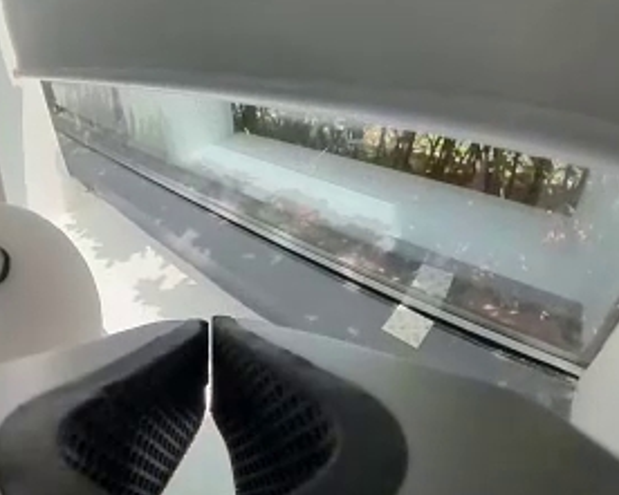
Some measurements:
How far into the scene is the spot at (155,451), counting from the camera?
Approximately 3.3 in
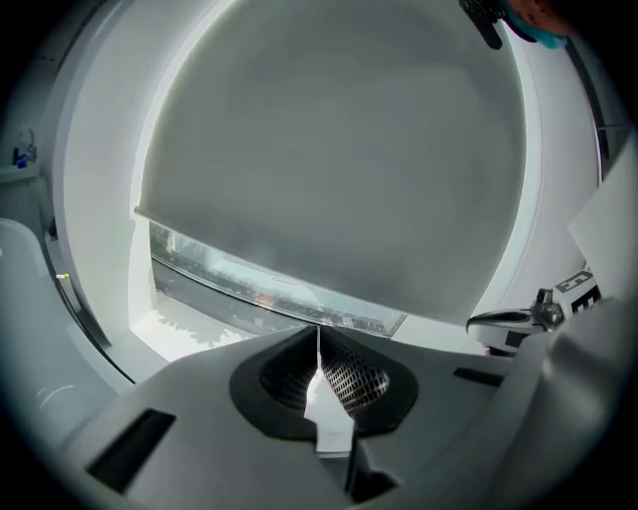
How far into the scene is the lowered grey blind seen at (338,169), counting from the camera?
Approximately 7.8 in
